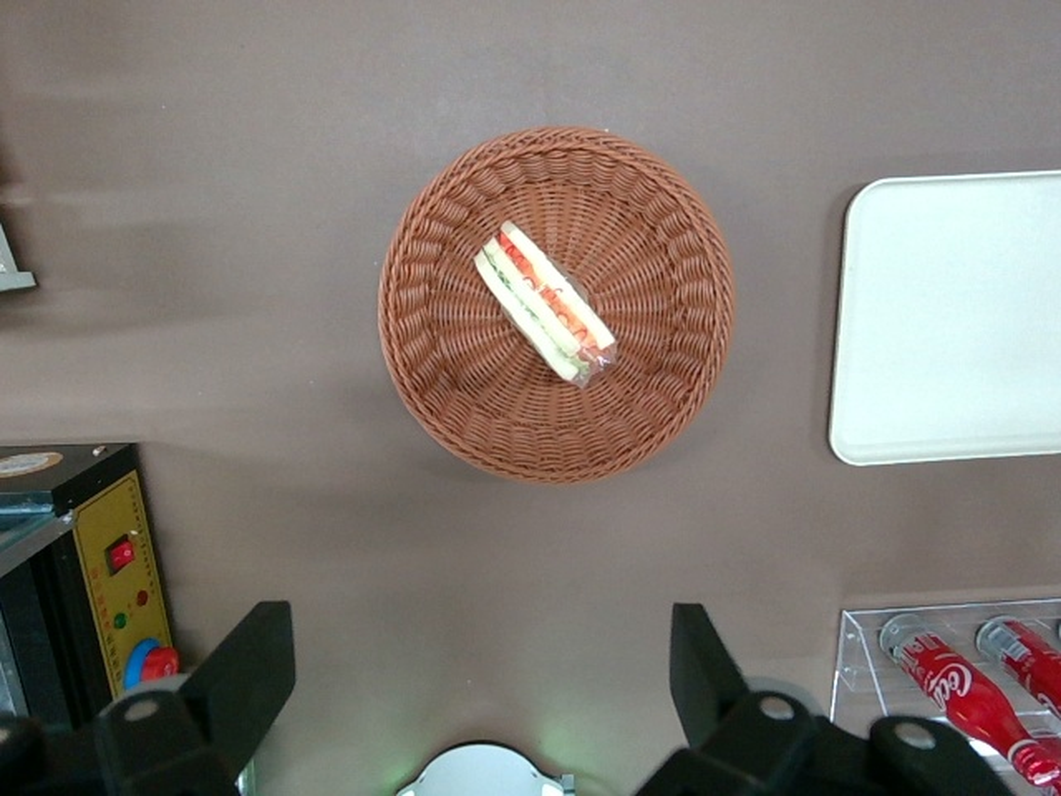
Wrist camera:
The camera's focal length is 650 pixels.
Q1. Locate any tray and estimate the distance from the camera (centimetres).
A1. [954, 314], 59.5 centimetres

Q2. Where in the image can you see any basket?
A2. [446, 382]

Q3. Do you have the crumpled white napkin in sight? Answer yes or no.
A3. no

